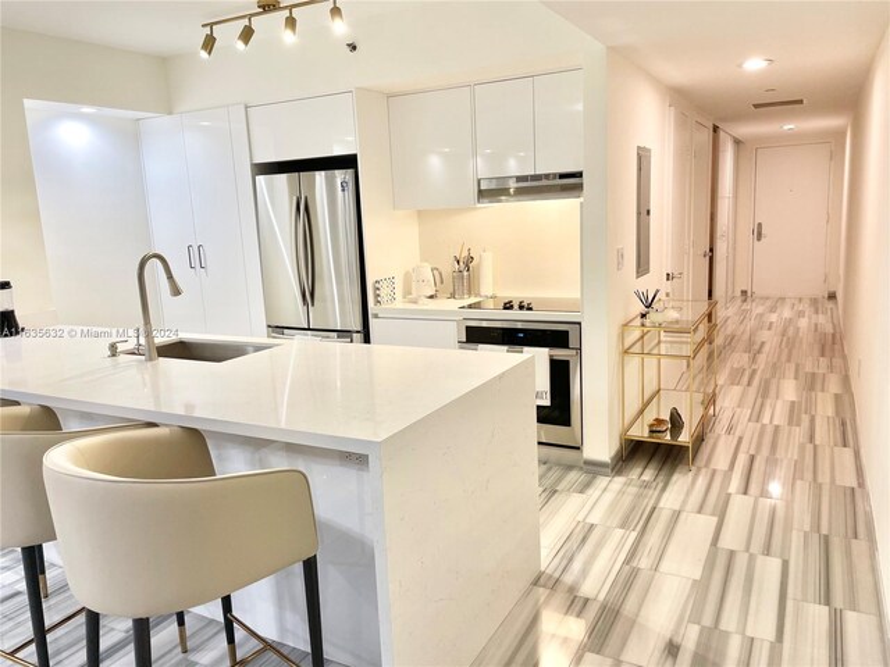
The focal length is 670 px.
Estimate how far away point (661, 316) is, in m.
3.752
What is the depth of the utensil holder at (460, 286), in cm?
452.3
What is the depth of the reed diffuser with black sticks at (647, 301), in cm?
389.8
